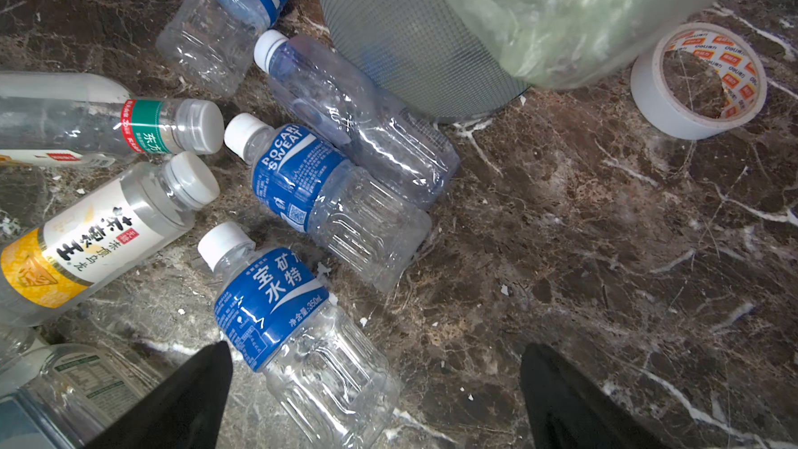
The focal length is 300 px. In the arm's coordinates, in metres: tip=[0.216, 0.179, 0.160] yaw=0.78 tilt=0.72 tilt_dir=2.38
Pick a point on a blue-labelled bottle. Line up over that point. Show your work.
Blue-labelled bottle: pixel (334, 384)
Going straight down, the gripper lands at: (375, 308)
Gap right in the image ~ -0.026 m
Gap up in the image ~ -0.038 m
Image right, in the arm's axes = (cos(yaw), sin(yaw)) = (cos(0.78), sin(0.78)) = (0.711, 0.703)
Image up, in the arm's axes = (-sin(yaw), cos(yaw)) = (-0.703, 0.711)
Move = gap right * image right + gap up * image up = -0.026 * (0.711, 0.703) + (-0.038) * (-0.703, 0.711) = (0.008, -0.045) m
New position = tip + move = (0.216, 0.179) + (0.008, -0.045) = (0.224, 0.134) m
Length of the move = sqrt(0.008**2 + (-0.045)**2) = 0.046 m
Already lined up (within 0.02 m)? 0.046 >= 0.02, so no
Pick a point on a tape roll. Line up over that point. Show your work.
Tape roll: pixel (707, 41)
Going straight down, the gripper lands at: (375, 308)
Gap right in the image ~ 0.295 m
Gap up in the image ~ 0.210 m
Image right, in the arm's axes = (cos(yaw), sin(yaw)) = (cos(0.78), sin(0.78)) = (0.711, 0.703)
Image up, in the arm's axes = (-sin(yaw), cos(yaw)) = (-0.703, 0.711)
Move = gap right * image right + gap up * image up = 0.295 * (0.711, 0.703) + 0.210 * (-0.703, 0.711) = (0.062, 0.357) m
New position = tip + move = (0.216, 0.179) + (0.062, 0.357) = (0.278, 0.536) m
Length of the move = sqrt(0.062**2 + 0.357**2) = 0.362 m
Already lined up (within 0.02 m)? 0.362 >= 0.02, so no
